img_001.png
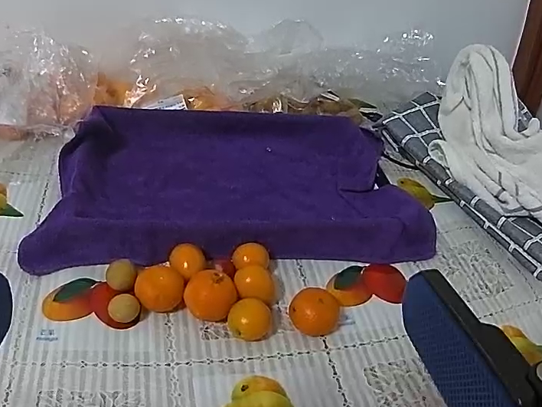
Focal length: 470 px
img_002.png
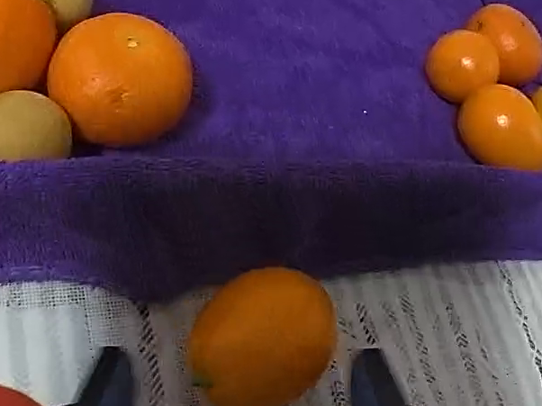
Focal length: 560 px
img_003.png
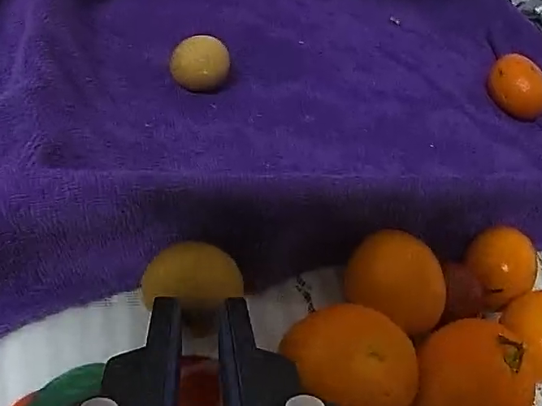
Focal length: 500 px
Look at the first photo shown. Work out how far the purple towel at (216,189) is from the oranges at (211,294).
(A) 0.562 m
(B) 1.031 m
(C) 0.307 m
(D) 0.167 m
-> (D) 0.167 m
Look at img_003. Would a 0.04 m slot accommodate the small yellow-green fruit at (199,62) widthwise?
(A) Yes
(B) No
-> (A) Yes
